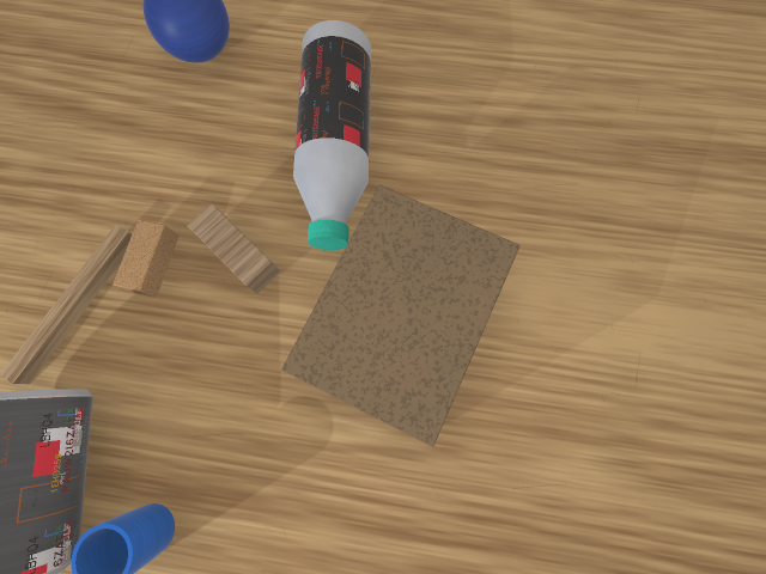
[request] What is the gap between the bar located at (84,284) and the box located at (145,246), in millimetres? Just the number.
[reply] 10
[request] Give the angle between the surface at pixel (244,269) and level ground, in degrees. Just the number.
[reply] 0
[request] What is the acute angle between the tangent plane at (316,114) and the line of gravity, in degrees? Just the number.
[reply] 73
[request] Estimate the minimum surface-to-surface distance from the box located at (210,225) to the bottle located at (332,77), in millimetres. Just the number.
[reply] 30
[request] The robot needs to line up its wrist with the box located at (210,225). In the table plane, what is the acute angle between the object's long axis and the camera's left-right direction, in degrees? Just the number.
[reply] 44
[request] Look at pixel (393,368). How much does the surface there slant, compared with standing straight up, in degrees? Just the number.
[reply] 90
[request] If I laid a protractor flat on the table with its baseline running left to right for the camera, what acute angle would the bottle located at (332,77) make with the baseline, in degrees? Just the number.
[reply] 89
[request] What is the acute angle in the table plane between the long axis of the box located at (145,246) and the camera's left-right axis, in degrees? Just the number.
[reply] 77
